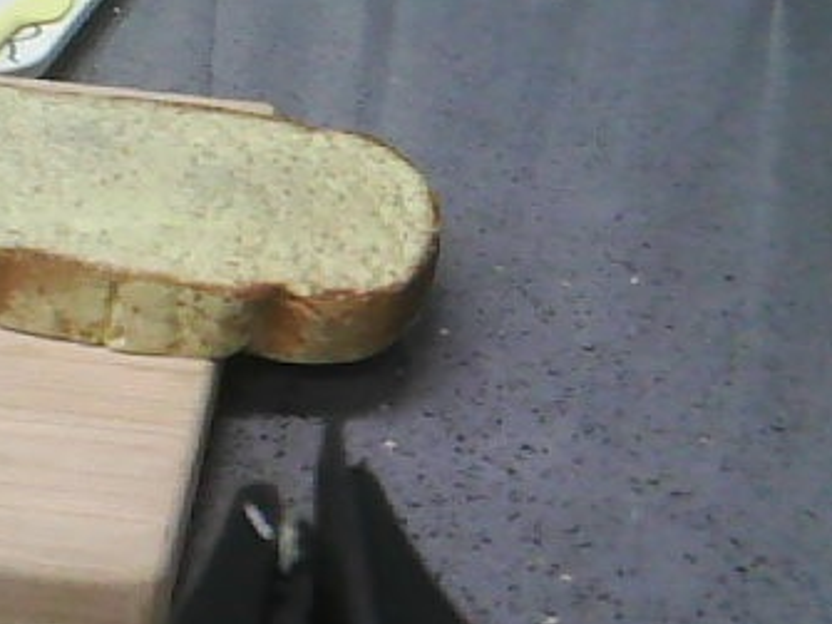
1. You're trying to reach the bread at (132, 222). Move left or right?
Left.
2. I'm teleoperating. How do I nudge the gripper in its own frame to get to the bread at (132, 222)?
Left by 0.040 m, down by 0.027 m and forward by 0.174 m.
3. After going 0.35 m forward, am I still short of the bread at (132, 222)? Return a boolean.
False
